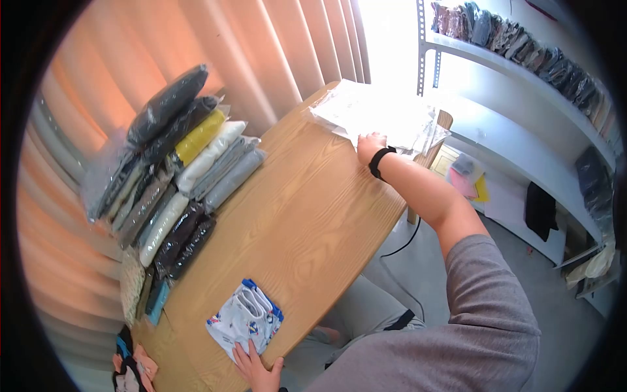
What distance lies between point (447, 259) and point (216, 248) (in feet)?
1.863

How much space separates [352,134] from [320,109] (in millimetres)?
186

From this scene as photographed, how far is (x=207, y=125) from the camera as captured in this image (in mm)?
444

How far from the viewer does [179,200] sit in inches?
17.49

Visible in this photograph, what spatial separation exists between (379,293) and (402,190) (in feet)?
1.188

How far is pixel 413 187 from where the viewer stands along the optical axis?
330 mm

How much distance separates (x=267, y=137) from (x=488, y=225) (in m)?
1.445

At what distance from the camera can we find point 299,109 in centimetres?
76.1

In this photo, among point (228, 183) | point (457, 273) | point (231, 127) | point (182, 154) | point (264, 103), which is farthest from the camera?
point (264, 103)

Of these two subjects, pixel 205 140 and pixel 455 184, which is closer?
pixel 205 140

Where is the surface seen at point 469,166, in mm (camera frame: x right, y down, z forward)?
(982, -255, 1084)

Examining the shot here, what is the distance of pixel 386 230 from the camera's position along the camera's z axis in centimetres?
44.4

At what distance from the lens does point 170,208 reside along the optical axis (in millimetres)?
433

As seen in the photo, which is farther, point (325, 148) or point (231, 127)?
point (325, 148)

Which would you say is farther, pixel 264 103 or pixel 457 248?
pixel 264 103

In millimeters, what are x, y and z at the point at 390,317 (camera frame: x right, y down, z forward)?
(192, 328, 491)

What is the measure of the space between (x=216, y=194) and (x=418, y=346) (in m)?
0.612

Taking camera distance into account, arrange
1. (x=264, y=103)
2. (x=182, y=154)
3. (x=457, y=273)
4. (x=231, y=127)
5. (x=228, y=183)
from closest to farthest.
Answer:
(x=457, y=273) → (x=182, y=154) → (x=231, y=127) → (x=228, y=183) → (x=264, y=103)

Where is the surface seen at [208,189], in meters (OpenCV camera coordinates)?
(-0.349, -0.043, 0.533)

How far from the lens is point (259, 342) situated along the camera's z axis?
0.347 meters

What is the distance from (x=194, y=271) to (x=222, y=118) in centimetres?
45.3

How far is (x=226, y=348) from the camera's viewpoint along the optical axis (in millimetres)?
351

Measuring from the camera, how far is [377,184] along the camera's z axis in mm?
506
